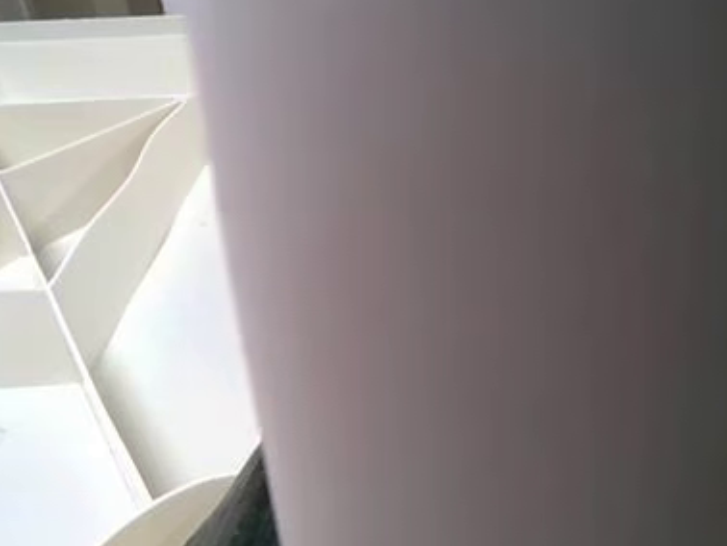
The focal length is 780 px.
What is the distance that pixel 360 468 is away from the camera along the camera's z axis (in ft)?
0.203

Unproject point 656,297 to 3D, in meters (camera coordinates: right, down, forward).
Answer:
(0.019, 0.002, 0.049)

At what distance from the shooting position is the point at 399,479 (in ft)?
0.198

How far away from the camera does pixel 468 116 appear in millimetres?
49

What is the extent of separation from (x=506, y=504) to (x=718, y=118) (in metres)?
0.032

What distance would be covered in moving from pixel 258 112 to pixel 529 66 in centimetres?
2.1

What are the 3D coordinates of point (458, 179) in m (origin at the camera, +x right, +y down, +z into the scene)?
(0.006, -0.006, 0.050)

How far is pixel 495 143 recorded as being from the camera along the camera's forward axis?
49 mm

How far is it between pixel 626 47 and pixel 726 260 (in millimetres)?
15

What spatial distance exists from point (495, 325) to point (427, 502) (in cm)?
1.6

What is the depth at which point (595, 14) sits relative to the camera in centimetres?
4.4

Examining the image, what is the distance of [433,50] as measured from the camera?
0.049 metres

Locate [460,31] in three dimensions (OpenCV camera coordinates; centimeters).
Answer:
(0.6, -1.5, 4.8)

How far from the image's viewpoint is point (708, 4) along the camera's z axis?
4.3 cm

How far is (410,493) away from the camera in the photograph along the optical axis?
0.060m

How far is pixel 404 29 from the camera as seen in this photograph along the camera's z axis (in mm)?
49
